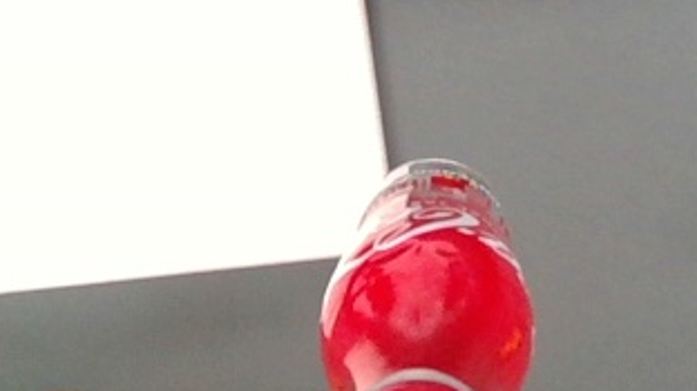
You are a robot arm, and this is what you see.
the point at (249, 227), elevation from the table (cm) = 0.0
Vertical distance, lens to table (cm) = 59.9
